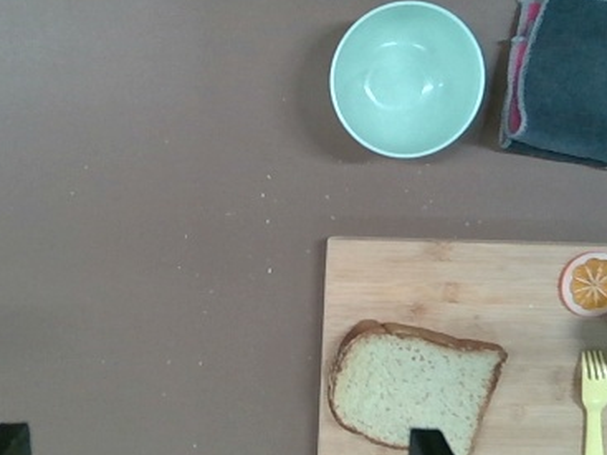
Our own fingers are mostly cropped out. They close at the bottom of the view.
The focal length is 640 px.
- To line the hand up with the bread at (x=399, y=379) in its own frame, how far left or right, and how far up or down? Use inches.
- It's 5.0 in to the right and 5.2 in down.
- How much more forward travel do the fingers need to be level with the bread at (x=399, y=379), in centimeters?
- 37.7 cm forward.
